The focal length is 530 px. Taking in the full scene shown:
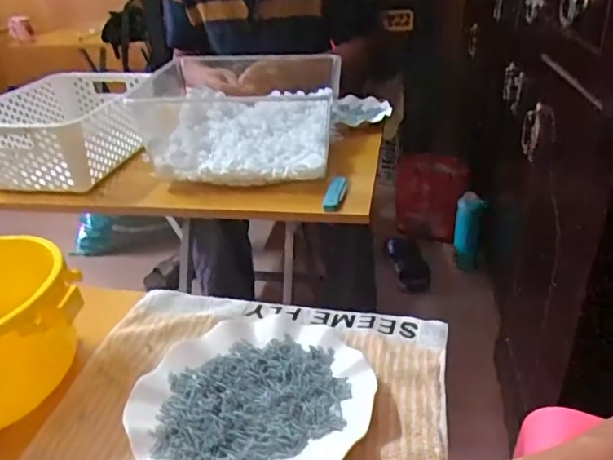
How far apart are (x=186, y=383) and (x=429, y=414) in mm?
198

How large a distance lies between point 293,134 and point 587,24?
0.457 metres

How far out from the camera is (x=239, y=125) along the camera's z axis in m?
0.938

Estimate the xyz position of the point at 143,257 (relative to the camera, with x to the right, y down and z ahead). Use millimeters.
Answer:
(-487, 84, 1638)

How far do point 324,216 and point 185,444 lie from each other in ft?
1.410

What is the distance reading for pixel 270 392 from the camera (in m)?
0.432

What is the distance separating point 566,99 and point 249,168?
0.490m

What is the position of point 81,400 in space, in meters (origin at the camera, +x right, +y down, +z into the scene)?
(-0.190, 0.144, 0.459)

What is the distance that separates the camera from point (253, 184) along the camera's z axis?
2.705 ft

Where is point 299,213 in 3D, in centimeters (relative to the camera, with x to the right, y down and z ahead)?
(-0.9, -2.3, 76.7)

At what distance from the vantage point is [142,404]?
1.367 feet

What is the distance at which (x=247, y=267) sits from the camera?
1.240 meters

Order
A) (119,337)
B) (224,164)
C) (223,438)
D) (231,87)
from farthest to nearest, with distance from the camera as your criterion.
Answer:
1. (231,87)
2. (224,164)
3. (119,337)
4. (223,438)

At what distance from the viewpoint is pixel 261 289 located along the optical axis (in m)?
1.399

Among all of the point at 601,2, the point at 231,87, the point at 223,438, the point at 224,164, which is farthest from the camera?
the point at 231,87

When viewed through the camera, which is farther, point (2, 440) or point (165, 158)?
point (165, 158)

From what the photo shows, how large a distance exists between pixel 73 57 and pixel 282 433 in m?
2.178

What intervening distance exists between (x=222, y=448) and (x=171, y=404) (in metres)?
0.060

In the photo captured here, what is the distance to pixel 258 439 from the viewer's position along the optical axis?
0.397m

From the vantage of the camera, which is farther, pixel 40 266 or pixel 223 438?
pixel 40 266

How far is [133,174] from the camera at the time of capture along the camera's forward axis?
893mm

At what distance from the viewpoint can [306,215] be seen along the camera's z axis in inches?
30.17

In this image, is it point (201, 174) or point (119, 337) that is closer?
point (119, 337)
